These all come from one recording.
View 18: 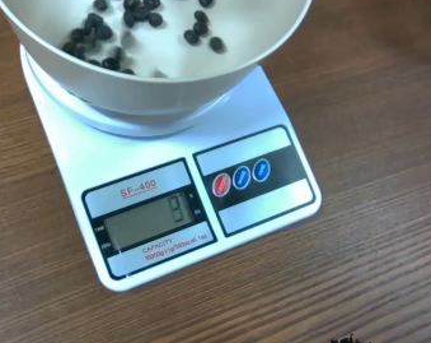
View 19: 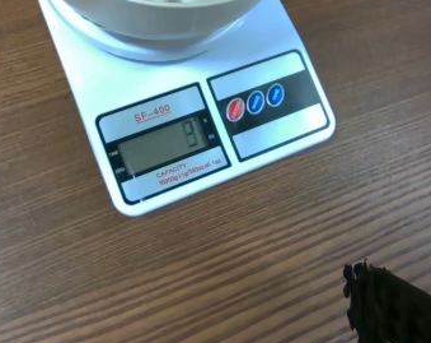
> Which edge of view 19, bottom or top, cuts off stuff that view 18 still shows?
Top
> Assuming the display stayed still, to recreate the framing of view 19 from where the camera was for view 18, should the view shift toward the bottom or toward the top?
Toward the bottom
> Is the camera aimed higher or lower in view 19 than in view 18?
Lower
